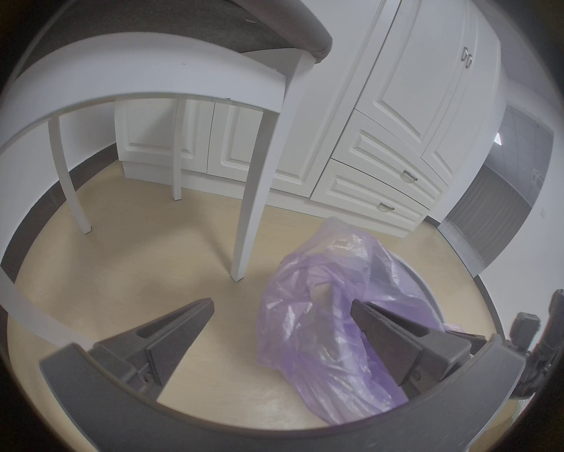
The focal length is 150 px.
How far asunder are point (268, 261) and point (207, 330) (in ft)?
0.78

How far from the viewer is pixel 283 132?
5.98 inches

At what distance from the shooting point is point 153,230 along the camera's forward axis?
0.36 metres

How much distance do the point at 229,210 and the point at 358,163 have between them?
504 mm

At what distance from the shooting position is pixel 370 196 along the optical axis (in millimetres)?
606

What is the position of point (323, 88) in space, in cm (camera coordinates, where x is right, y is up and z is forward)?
(12.3, 39.8, 33.4)

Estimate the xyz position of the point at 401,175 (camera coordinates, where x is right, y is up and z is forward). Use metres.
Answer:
(0.521, 0.223, 0.533)

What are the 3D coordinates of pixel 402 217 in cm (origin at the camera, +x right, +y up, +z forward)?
(68.2, 5.0, 71.6)

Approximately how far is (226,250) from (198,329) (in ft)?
1.13

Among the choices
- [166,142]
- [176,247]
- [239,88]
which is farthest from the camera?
[166,142]

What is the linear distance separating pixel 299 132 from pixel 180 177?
411 mm

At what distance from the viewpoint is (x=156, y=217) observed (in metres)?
0.39

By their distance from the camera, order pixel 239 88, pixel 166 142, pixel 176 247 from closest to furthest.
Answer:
pixel 239 88, pixel 176 247, pixel 166 142

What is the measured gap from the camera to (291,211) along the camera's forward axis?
65.5 cm

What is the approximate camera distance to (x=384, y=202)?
0.64 metres

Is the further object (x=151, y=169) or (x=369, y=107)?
(x=151, y=169)

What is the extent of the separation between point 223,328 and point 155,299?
15.9 cm

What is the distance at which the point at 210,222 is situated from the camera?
1.493ft

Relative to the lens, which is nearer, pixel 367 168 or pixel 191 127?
pixel 191 127

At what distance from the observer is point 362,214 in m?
0.68

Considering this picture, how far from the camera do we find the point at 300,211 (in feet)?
2.16

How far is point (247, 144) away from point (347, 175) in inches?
14.93

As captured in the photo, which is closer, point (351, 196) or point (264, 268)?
point (264, 268)
